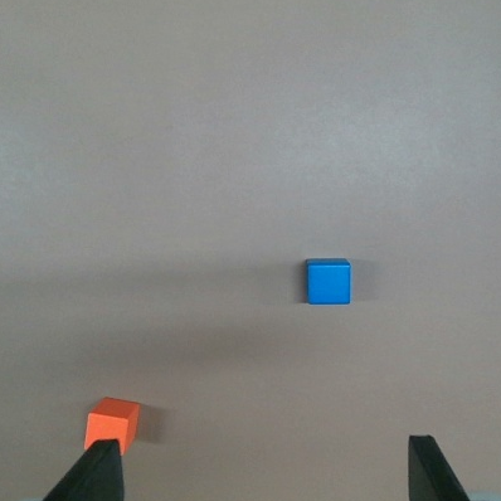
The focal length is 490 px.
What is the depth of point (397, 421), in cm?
64.8
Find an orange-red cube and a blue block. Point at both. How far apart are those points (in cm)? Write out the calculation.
Orange-red cube: at (113, 417), depth ≈ 59.9 cm
Blue block: at (329, 275), depth ≈ 57.2 cm
Gap in the image plane ≈ 31.7 cm
Depth gap = 59.9 - 57.2 = 2.7 cm
Distance = sqrt(gap in the image plane^2 + depth gap^2) = sqrt(31.7^2 + 2.7^2) = 31.8 cm
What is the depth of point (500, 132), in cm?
59.5
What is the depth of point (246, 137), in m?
0.594
